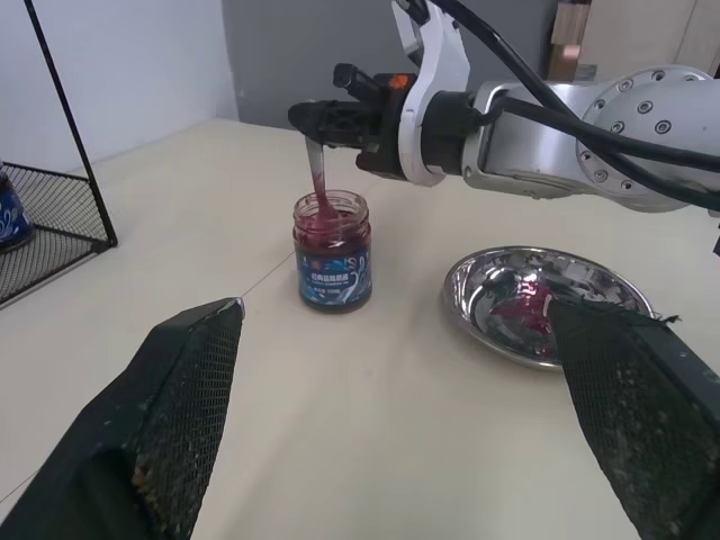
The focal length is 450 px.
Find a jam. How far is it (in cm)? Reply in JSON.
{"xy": [332, 231], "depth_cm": 29.9}
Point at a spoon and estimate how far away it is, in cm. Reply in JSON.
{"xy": [316, 180], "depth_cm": 33.2}
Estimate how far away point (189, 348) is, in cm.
7.2
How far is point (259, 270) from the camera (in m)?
0.391
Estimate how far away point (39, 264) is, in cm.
39.9
